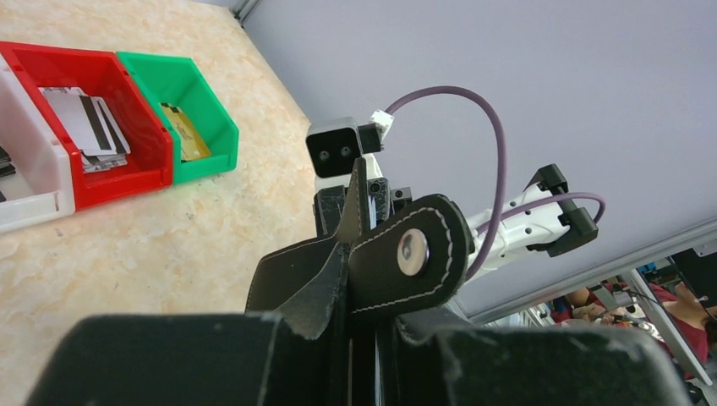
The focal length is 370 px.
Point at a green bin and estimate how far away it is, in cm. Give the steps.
Position in the image: (167, 76)
Edge pixels: (161, 56), (214, 173)
Size in the image = sqrt((214 - 161)^2 + (173 - 56)^2) = 128 px
Physical size: about 18.3 cm
Depth = focal length * physical size / size in the image = 370 * 18.3 / 128 = 52.9 cm
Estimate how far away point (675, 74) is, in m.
0.67
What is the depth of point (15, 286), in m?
0.34
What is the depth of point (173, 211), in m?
0.51
